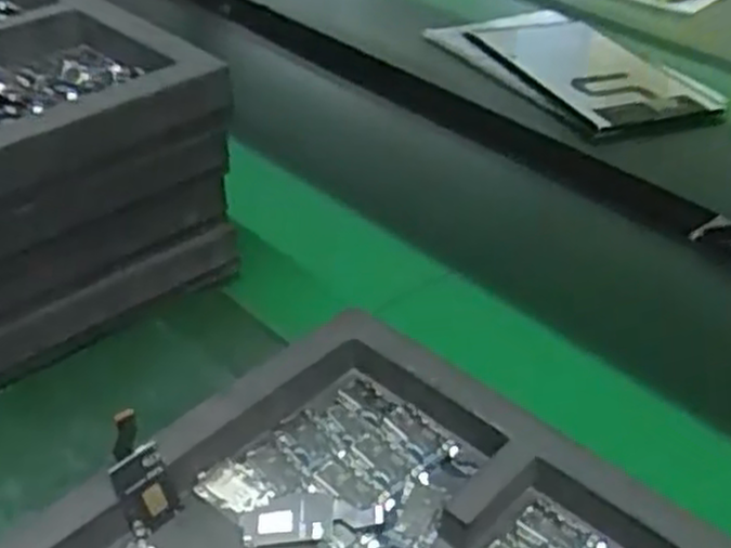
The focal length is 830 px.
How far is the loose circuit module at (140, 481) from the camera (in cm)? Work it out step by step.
Edges: (115, 415), (161, 525)
True span ~ 5.0 cm
Span in pixels = sqrt((161 - 115)**2 + (525 - 415)**2) = 119 px
Distance = focal length * true span / span in pixels = 830 * 5.0 / 119 = 34.9 cm
